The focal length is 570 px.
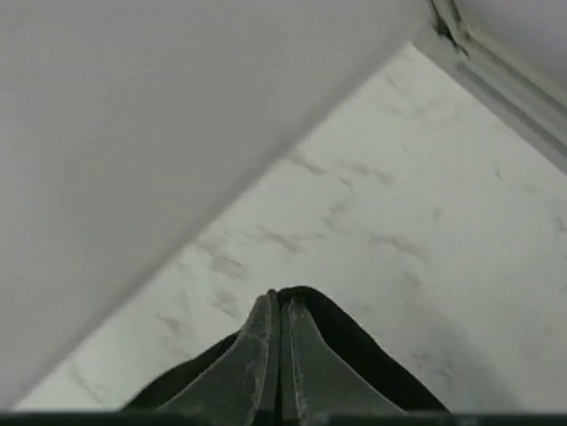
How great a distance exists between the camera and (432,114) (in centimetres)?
59.7

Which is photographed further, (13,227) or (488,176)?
(13,227)

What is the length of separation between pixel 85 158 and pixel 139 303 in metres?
0.212

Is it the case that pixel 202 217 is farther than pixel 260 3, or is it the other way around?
pixel 202 217

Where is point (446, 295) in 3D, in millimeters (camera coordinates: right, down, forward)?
(153, 77, 524)

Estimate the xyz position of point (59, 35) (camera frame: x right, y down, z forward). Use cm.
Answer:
(-19.2, -15.2, 48.9)

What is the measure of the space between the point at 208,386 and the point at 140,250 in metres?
0.655

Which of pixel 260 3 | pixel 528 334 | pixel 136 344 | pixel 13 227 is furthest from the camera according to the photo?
pixel 136 344

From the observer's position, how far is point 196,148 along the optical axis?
0.651 metres

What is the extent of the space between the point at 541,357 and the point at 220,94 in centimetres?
40.7

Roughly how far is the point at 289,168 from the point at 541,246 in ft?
0.954

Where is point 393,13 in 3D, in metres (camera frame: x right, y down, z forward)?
(0.126, -0.229, 0.655)

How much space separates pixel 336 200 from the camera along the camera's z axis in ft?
2.029

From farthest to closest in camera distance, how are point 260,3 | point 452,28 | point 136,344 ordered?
point 136,344 → point 452,28 → point 260,3

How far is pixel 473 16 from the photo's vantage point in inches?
24.50

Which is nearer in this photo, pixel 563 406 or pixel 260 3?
pixel 563 406

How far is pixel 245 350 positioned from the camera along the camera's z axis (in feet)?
0.336

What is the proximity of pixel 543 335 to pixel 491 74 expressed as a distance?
0.274m

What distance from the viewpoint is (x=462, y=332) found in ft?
1.659

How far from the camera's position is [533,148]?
0.532 metres

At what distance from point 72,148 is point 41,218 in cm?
9.6

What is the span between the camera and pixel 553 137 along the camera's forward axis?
529 mm

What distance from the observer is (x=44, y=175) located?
0.575 meters
